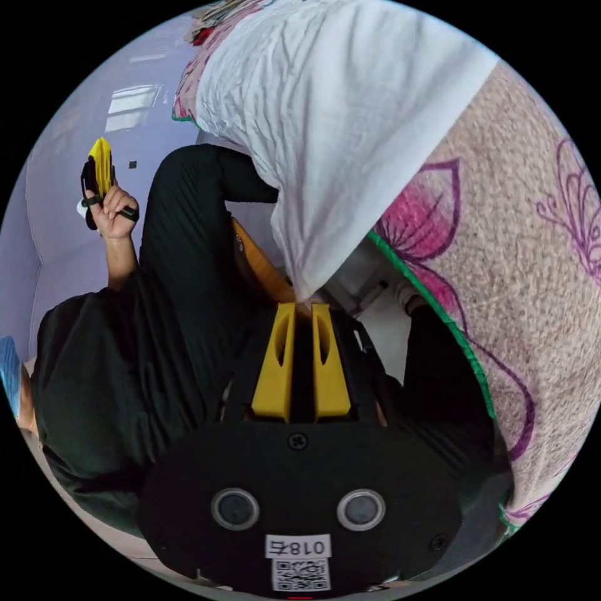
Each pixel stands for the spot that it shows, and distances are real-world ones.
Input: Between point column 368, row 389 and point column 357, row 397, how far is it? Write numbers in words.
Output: six millimetres
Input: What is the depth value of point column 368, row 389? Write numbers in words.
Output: sixty-six millimetres
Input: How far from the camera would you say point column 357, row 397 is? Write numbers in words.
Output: sixty-three millimetres
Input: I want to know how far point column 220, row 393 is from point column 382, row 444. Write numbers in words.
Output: sixty-four millimetres
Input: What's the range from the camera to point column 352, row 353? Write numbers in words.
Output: eighty-one millimetres
